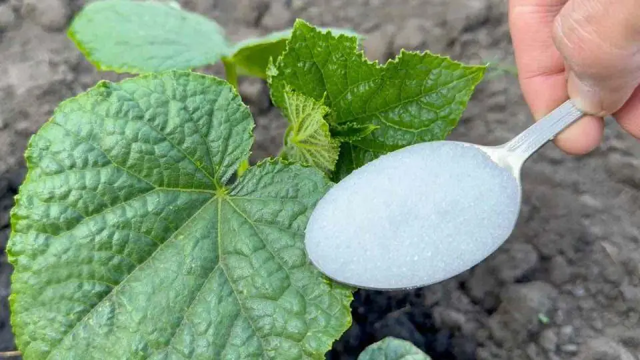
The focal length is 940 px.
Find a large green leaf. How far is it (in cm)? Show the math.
Position in the image: (375, 90)
Endpoints: (275, 66), (463, 110)
Apparent size = √((463 - 275)² + (110 - 66)²) = 193 px
True size ≈ 6.2 cm
Depth = focal length · true size / apparent size = 940 · 6.2 / 193 = 30.2 cm
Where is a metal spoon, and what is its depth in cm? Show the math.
Position in the image: (435, 252)
Endpoints: (323, 272), (583, 114)
Apparent size = √((583 - 323)² + (272 - 114)²) = 304 px
True size ≈ 9.0 cm
Depth = focal length · true size / apparent size = 940 · 9.0 / 304 = 27.8 cm
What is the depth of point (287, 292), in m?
0.278
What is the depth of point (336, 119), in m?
0.309
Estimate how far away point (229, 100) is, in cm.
29.5
